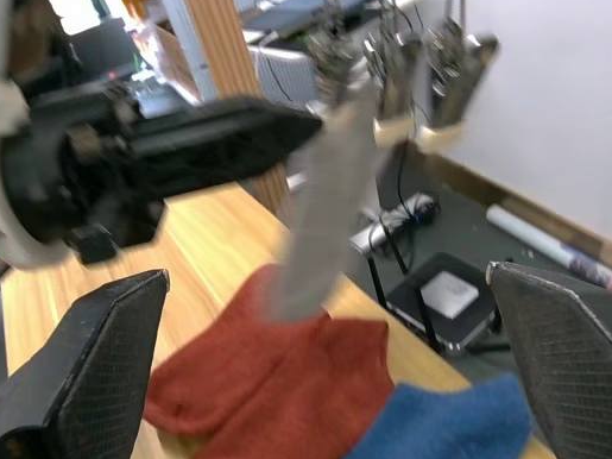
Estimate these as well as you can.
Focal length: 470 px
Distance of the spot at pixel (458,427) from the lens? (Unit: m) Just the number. 0.257
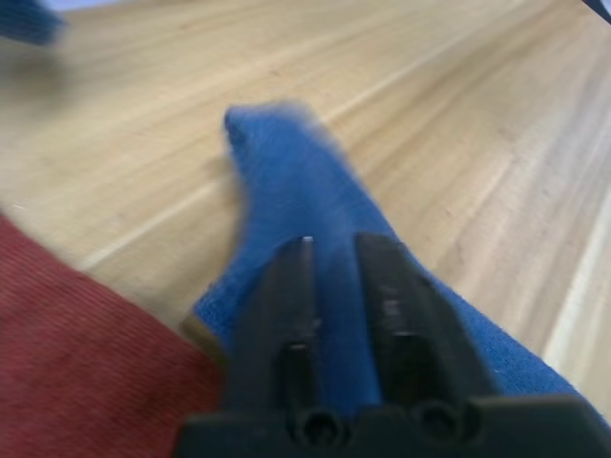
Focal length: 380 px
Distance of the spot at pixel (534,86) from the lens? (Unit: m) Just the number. 0.287
